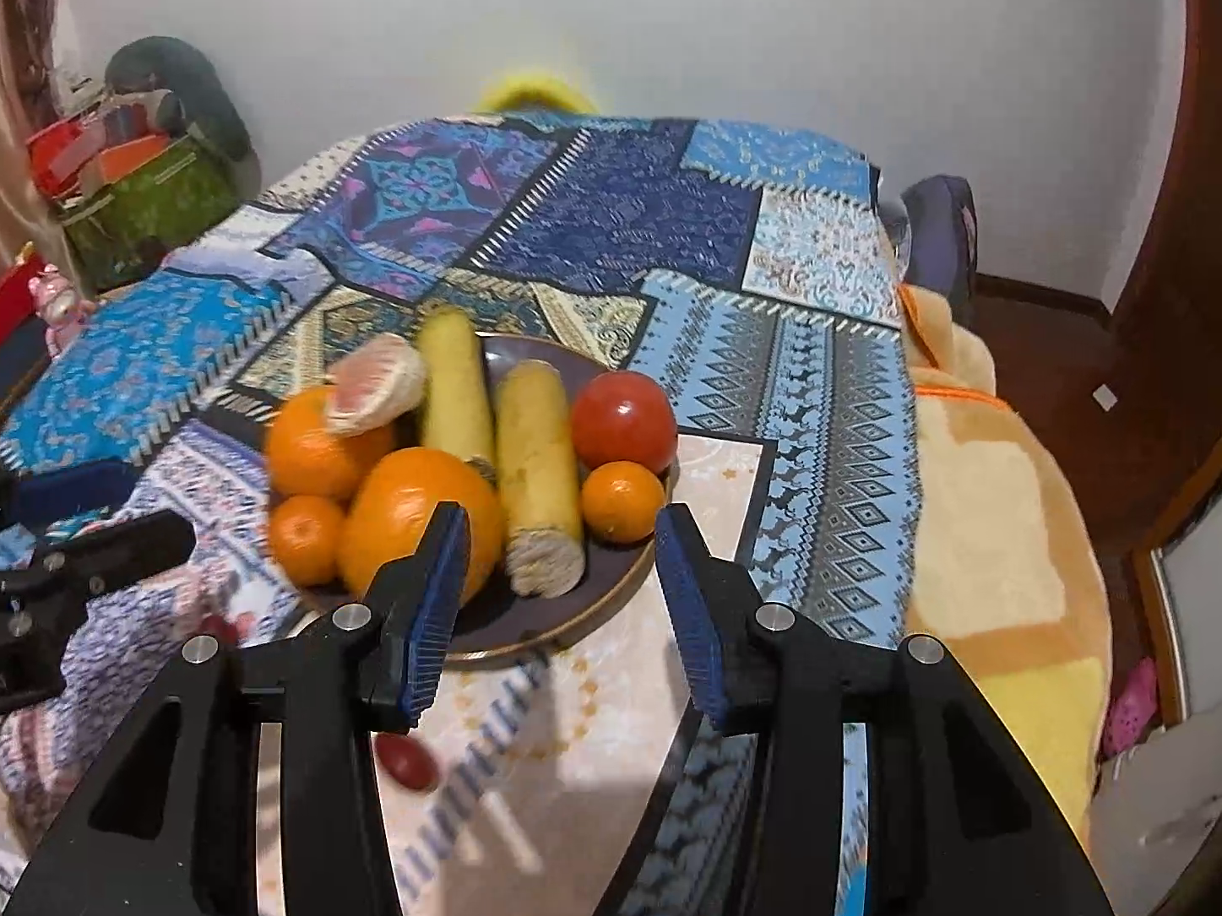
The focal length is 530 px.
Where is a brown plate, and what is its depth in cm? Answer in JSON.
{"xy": [500, 627], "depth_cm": 18.5}
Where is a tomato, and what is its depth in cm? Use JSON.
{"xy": [622, 417], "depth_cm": 21.6}
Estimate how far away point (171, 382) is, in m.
0.304
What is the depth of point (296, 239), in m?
0.415
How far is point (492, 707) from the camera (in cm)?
17.2
